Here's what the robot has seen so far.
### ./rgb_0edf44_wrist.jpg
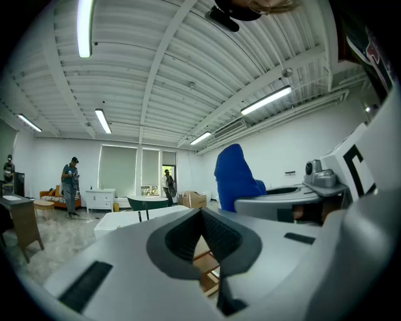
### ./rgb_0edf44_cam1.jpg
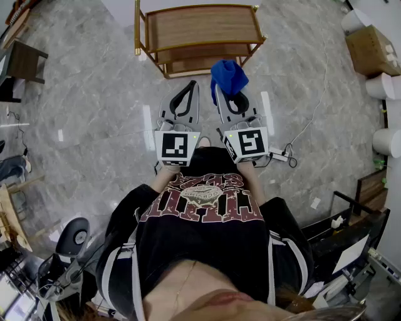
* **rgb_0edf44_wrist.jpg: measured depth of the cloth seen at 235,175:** 0.13m
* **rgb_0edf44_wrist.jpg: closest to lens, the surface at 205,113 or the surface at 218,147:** The surface at 205,113
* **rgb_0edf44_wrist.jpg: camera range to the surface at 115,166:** 3.10m
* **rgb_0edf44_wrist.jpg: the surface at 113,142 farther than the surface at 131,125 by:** 0.48m
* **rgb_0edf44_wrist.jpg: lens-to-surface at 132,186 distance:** 3.40m
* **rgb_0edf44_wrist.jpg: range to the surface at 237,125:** 2.94m
